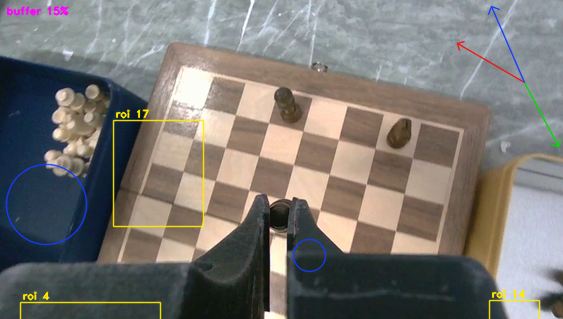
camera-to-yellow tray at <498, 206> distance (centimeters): 23
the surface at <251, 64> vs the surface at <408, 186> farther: surface at <251, 64>
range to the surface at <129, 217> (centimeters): 30
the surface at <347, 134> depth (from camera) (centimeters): 28
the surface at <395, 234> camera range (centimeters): 26
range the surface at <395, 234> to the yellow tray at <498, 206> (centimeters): 7
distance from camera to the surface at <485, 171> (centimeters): 27
